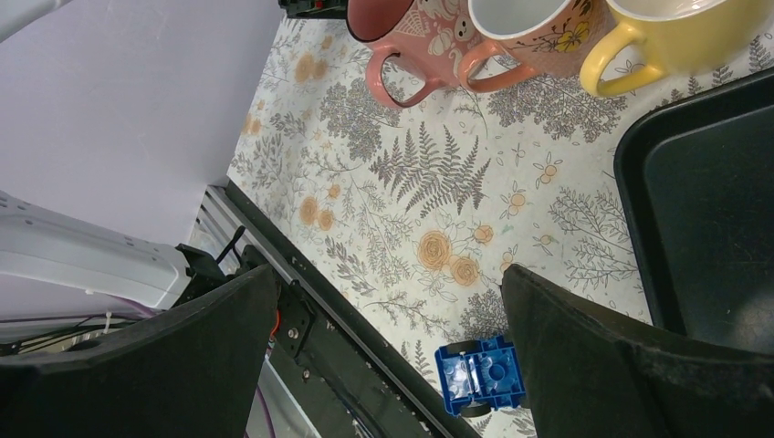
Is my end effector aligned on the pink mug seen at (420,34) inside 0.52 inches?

No

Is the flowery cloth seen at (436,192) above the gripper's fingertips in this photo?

Yes.

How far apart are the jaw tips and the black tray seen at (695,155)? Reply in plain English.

From the end effector fingertips to the black tray seen at (695,155) it is 10 inches.

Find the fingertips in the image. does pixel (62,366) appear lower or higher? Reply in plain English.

In the image, pixel (62,366) appears lower than the fingertips.

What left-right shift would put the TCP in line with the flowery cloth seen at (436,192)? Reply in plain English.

Measured left/right from the fingertips, the flowery cloth sits 2 inches to the right.

